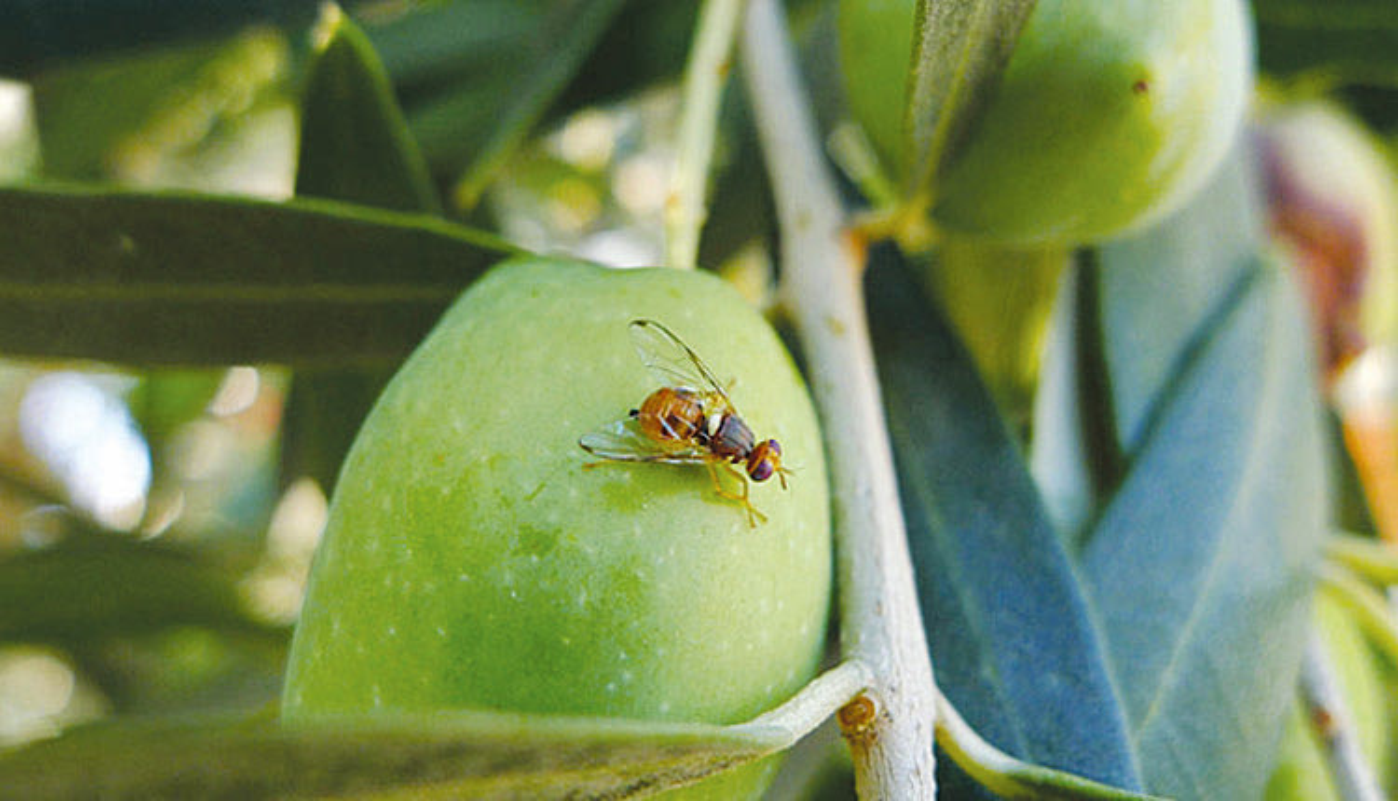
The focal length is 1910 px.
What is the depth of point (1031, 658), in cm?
7.0
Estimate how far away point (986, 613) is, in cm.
7.2
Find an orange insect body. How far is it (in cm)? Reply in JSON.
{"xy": [686, 420], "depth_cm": 6.0}
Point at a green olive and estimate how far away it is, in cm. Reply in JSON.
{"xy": [565, 526], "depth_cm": 5.8}
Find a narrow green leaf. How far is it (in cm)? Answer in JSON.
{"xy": [988, 556], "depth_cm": 7.4}
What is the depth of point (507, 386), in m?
0.061
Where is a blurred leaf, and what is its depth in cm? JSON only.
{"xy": [1214, 548], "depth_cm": 8.0}
